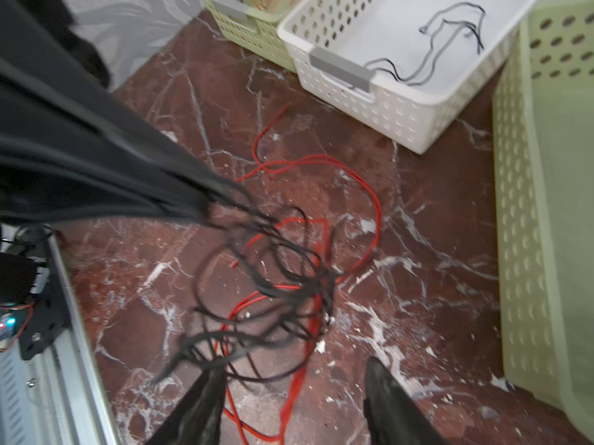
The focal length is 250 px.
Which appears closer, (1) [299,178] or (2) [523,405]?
(2) [523,405]

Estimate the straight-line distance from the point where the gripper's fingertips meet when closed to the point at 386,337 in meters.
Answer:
0.167

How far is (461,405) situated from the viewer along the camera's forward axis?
0.201m

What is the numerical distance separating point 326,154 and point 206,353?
25.6 cm

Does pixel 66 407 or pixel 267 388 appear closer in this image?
pixel 267 388

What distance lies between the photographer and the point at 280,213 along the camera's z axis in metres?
0.303

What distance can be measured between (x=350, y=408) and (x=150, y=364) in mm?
220

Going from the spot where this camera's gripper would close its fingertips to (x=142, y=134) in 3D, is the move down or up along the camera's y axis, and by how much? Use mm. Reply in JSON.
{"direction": "up", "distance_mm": 71}

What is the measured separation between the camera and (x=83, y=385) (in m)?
0.290

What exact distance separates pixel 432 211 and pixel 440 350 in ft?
0.398

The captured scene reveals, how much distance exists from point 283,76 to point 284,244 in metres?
0.254

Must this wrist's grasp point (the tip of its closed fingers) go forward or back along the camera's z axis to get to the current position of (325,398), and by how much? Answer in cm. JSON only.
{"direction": "forward", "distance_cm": 13.2}

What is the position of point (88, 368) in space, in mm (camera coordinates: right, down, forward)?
(-253, 165, 297)

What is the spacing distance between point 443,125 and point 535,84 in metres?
0.097

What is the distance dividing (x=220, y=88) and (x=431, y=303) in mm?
417

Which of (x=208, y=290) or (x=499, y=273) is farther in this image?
(x=208, y=290)

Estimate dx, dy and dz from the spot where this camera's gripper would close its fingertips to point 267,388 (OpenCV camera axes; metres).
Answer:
(-0.026, 0.099, 0.146)

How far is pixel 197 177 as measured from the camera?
63 mm

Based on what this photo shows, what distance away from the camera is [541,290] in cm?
15.6

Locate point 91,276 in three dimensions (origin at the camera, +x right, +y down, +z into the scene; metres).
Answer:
(-0.290, 0.071, 0.347)

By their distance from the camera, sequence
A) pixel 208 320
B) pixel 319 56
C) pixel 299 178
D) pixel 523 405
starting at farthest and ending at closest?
pixel 299 178 → pixel 208 320 → pixel 319 56 → pixel 523 405

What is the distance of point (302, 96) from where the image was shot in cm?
35.9

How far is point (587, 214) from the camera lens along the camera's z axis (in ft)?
0.724

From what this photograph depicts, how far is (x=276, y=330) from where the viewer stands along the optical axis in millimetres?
255

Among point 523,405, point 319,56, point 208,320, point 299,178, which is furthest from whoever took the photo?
point 299,178

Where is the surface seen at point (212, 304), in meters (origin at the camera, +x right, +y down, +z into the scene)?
(-0.097, 0.088, 0.285)

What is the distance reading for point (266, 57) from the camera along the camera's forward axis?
1.307ft
